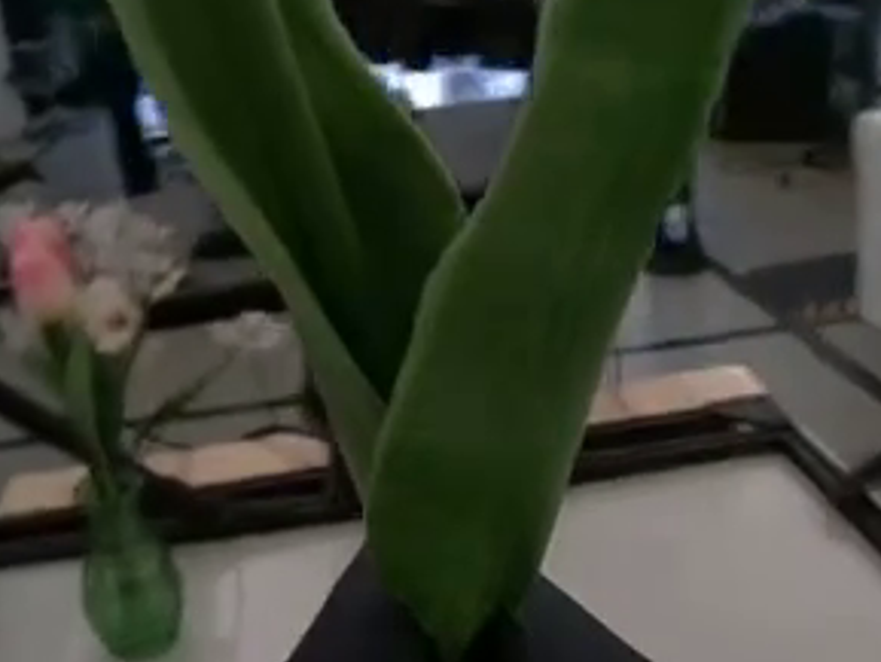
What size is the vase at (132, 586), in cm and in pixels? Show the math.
Physical size ≈ 12.8 cm
Endpoints: (132, 489), (132, 660)
Size in pixels = 660 - 489 = 171 px
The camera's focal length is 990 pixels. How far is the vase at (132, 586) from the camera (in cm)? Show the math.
Depth = focal length * physical size / size in pixels = 990 * 12.8 / 171 = 74.1 cm
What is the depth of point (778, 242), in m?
3.773
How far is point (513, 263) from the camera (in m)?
0.088
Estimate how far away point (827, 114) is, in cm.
459.2
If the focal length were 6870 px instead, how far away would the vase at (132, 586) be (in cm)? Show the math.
Depth = focal length * physical size / size in pixels = 6870 * 12.8 / 171 = 514.2 cm
